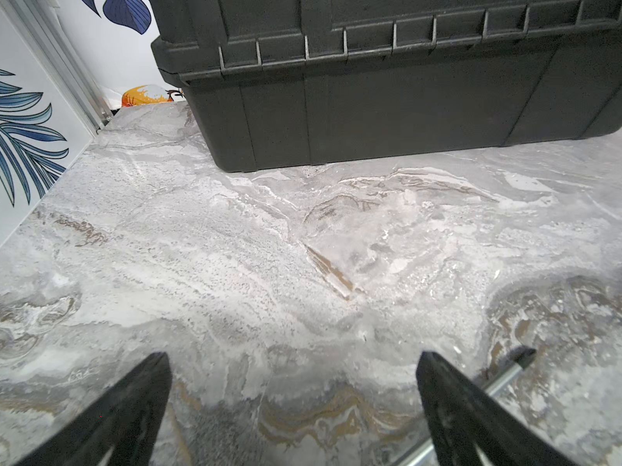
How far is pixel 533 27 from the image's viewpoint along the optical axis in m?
0.167

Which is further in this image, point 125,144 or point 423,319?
point 125,144

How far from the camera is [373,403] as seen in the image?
0.140 meters

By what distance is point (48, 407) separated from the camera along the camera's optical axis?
0.141m

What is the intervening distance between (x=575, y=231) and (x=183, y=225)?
0.301 meters

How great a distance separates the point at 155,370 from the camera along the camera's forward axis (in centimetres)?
8.9

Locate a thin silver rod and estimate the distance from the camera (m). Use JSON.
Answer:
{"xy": [505, 377], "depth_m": 0.142}

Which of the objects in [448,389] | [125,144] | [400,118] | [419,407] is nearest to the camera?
[448,389]

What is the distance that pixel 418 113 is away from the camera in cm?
21.3

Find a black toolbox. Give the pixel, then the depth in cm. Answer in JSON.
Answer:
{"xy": [372, 101], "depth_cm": 19.9}

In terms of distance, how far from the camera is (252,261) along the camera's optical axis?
194mm

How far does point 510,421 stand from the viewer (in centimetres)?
6.9

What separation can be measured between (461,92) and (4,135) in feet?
1.531

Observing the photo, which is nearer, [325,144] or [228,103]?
[228,103]

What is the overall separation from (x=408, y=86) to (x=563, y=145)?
0.574ft

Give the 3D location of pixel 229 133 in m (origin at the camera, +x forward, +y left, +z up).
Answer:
(0.212, 0.068, 0.079)

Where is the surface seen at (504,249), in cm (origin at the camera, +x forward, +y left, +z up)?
(19.4, -13.5, -1.0)

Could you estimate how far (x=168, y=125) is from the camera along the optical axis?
0.320m

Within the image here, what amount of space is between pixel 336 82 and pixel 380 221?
4.04 inches
